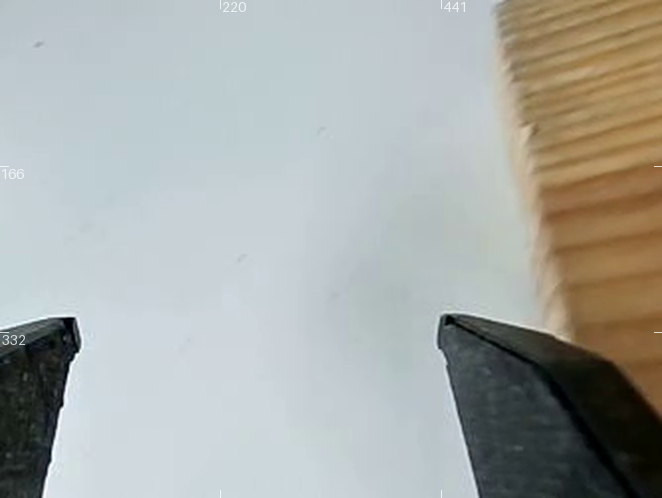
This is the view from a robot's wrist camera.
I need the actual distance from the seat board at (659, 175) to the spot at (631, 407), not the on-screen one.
77 mm
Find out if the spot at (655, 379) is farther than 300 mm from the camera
no
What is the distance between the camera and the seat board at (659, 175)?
130 mm
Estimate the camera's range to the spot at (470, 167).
155 mm
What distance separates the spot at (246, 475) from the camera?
121 mm
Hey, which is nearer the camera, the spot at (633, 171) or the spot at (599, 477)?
the spot at (599, 477)
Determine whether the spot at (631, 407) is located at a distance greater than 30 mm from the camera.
yes
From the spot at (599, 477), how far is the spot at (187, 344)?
103 mm
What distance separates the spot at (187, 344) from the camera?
145 mm
